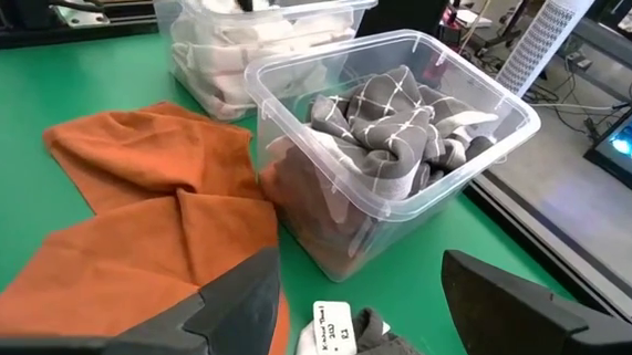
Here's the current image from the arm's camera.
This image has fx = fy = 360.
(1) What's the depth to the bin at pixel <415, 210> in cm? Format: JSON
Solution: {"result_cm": 23.5}
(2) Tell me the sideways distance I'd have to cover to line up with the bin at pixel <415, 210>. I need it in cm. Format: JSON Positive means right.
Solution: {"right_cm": 4.6}
